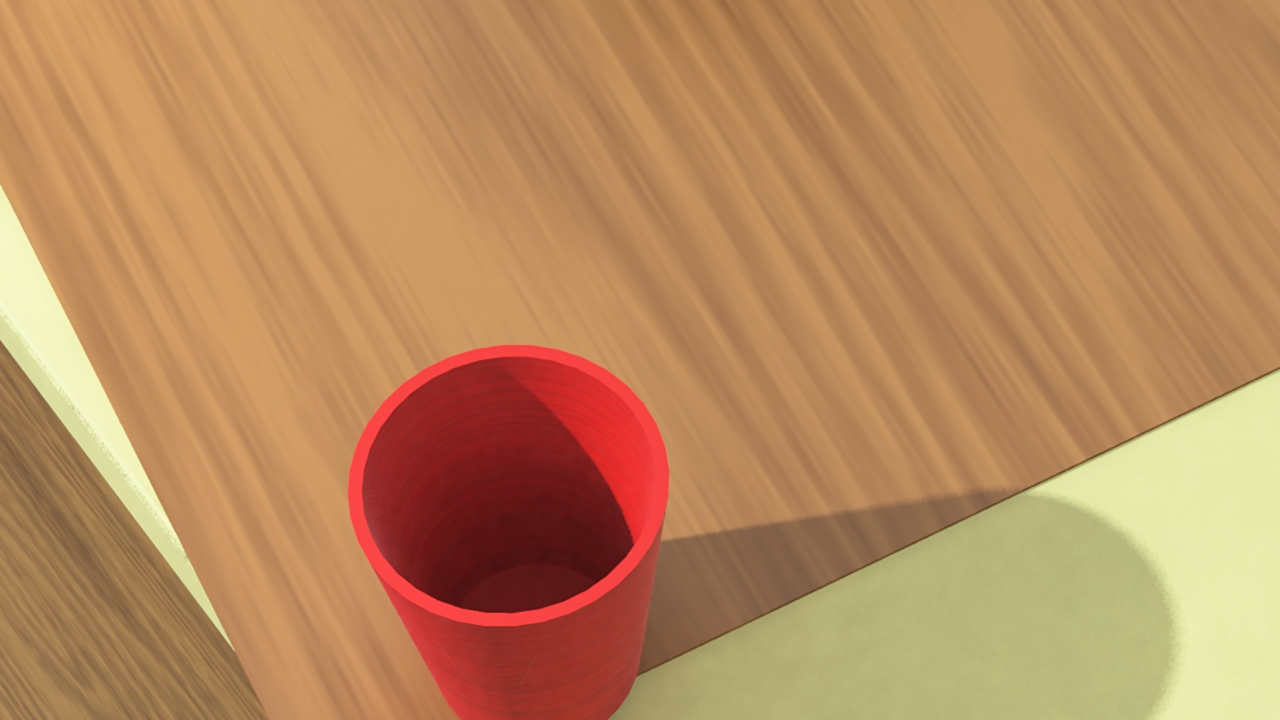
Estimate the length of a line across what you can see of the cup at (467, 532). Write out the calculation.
Physical span ≈ 6.5 cm
Edges: (355, 532), (661, 532)
Span in the image = 661 - 355 = 306 px
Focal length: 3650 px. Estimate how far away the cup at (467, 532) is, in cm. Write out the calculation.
Depth = focal length * physical span / span in the image = 3650 * 6.5 / 306 = 77.5 cm
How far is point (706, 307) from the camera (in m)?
0.891
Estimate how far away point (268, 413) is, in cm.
88.2
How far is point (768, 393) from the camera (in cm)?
87.8
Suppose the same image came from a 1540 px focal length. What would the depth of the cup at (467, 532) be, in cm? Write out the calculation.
Depth = focal length * physical span / span in the image = 1540 * 6.5 / 306 = 32.7 cm
